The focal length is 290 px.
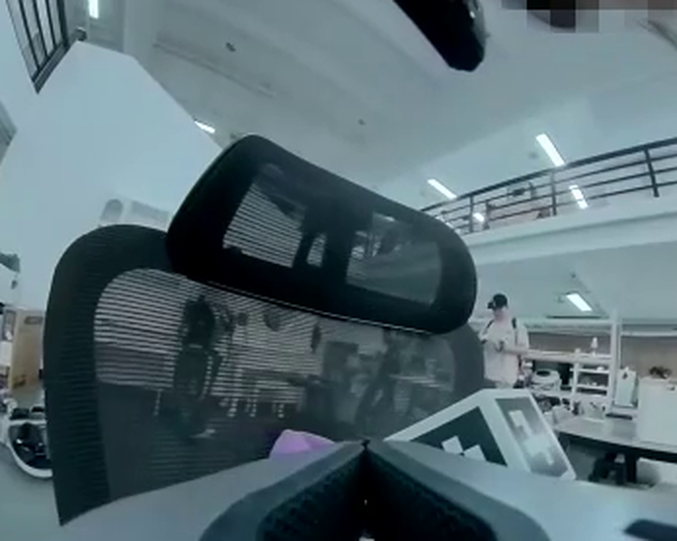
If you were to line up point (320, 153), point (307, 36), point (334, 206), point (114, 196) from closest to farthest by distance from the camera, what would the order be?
point (334, 206) < point (114, 196) < point (307, 36) < point (320, 153)

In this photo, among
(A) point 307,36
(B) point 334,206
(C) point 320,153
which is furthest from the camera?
(C) point 320,153

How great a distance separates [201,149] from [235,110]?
412.4 centimetres

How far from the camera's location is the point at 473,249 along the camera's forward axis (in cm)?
381.5

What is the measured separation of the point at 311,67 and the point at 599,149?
18.971 feet

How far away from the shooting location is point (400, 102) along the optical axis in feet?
17.957

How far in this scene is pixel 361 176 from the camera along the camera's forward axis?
729.1 centimetres

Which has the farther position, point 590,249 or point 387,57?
point 387,57

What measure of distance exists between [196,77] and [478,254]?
6568 millimetres

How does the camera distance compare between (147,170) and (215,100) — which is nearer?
(147,170)

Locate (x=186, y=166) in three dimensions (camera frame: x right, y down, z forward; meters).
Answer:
(-1.616, -1.116, 2.928)

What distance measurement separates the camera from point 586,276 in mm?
3207

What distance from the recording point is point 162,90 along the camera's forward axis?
2.860 meters

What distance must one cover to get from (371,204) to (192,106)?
788.7 centimetres

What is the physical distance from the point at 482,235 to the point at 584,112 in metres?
3.158

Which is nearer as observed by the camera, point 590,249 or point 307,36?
point 590,249

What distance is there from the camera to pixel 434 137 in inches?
218.80

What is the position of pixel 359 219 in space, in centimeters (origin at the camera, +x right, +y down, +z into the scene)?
(2.3, -5.7, 32.5)

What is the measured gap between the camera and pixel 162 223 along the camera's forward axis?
8.763 feet

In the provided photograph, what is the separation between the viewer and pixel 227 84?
5687mm

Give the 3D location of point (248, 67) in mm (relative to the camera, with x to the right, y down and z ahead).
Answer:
(-1820, -4062, 5258)

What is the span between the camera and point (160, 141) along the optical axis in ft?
9.173

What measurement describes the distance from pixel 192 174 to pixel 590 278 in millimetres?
5093
